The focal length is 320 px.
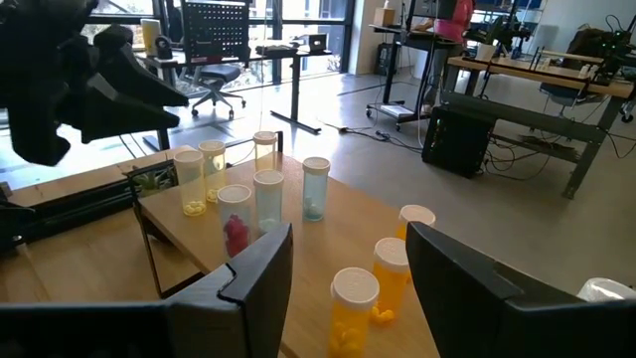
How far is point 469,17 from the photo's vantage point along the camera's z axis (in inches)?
122.04

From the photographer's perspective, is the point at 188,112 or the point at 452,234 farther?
the point at 188,112

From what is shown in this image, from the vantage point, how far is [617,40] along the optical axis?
7.860 ft

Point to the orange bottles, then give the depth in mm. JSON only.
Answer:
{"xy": [393, 275], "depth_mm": 201}

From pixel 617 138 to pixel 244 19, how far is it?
4138 mm

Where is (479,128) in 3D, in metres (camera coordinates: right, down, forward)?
(1.173, -0.381, 2.436)

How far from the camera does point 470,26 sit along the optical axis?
3.156m

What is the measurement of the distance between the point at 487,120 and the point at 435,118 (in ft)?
1.255

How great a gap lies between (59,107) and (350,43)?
5.266m

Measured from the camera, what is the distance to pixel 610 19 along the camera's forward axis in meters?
3.080

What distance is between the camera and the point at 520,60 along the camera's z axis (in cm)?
257.8

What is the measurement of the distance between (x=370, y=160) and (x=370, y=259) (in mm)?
2484

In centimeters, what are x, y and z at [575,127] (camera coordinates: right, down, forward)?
(181.8, -37.1, 231.2)

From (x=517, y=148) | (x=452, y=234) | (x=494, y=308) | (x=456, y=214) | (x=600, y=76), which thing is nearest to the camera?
(x=494, y=308)

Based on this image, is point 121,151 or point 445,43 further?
point 445,43

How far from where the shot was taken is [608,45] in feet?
7.884

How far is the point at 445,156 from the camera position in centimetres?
266.1

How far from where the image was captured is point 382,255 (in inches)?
7.95
